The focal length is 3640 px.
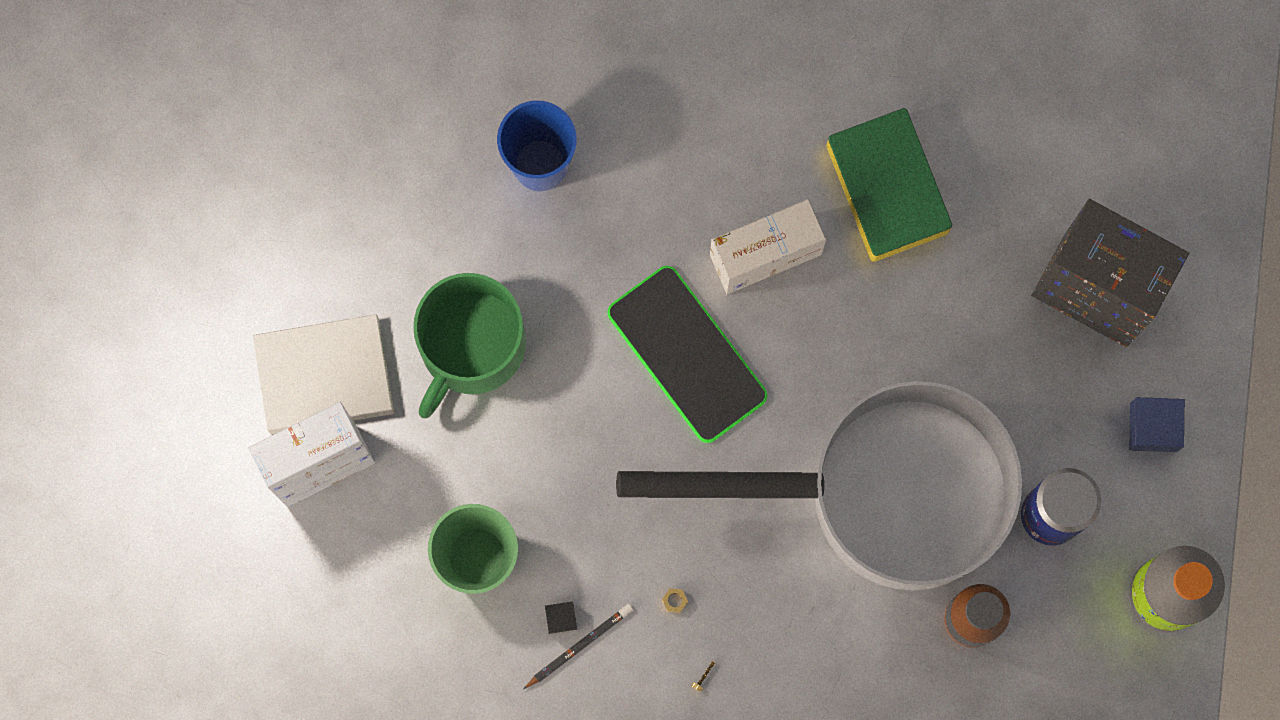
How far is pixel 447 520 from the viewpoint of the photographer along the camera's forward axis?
3041 millimetres

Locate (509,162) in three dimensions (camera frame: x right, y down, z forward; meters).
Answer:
(-0.110, -0.167, 3.069)

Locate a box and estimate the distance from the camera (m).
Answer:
(323, 371), 3.100 m

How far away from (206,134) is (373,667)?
485 millimetres

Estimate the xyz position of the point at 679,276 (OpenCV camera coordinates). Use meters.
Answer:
(0.034, -0.072, 3.133)

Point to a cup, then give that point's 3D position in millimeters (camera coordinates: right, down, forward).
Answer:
(472, 548), at (-143, 161, 3105)

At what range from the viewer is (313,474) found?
9.851ft

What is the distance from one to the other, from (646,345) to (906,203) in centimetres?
25.4

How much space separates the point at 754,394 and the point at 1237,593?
109.9 centimetres

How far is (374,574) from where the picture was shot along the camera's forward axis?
310.6cm

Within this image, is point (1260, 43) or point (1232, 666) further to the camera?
point (1232, 666)

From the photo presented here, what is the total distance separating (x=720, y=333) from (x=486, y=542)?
269mm

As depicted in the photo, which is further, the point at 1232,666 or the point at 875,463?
the point at 1232,666

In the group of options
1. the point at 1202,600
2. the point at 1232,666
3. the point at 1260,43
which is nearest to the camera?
the point at 1202,600

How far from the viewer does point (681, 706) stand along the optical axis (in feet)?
10.14

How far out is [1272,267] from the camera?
13.398 feet

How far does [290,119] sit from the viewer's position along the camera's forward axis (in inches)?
124.39

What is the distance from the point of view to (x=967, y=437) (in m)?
3.12

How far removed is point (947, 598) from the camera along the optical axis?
10.180ft
